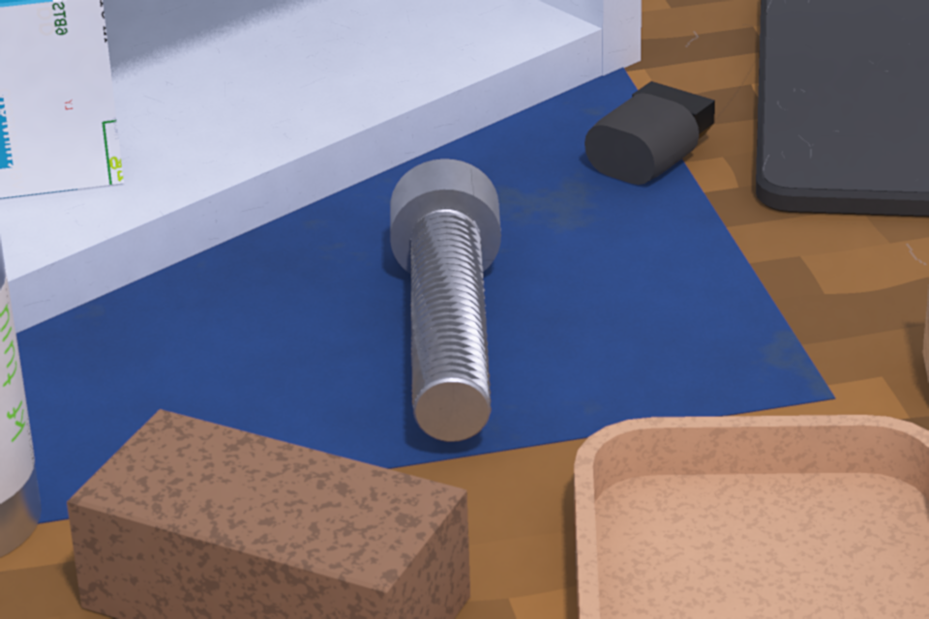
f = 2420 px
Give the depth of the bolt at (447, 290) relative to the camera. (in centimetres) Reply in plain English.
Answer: The depth of the bolt at (447, 290) is 63.6 centimetres.
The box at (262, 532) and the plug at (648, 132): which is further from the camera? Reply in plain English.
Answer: Ranking the box at (262, 532) and the plug at (648, 132) by depth, the farther comes out as the plug.
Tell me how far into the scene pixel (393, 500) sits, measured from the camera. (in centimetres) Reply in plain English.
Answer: The camera is separated from pixel (393, 500) by 54.7 centimetres.
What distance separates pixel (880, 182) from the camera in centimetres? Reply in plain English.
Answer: Pixel (880, 182) has a depth from the camera of 71.3 centimetres.
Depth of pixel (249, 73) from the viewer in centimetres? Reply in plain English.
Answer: The depth at pixel (249, 73) is 76.5 centimetres.
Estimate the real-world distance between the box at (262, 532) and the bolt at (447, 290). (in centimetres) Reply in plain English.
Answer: Measured in 3D, the distance from the box at (262, 532) to the bolt at (447, 290) is 11.9 centimetres.
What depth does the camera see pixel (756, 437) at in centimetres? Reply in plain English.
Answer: The estimated depth of pixel (756, 437) from the camera is 59.6 centimetres.
